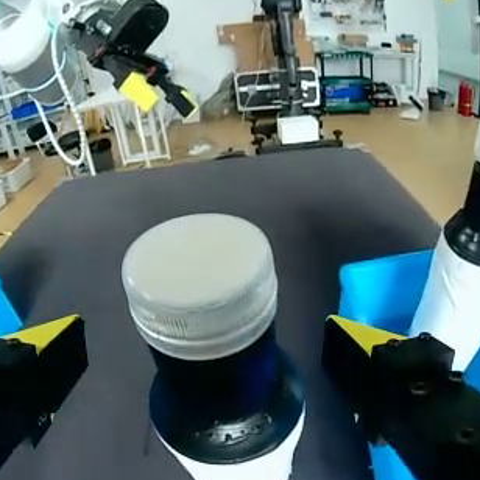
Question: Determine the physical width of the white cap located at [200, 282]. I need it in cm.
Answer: 3.7 cm

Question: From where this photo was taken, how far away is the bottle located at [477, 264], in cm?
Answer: 14.0 cm

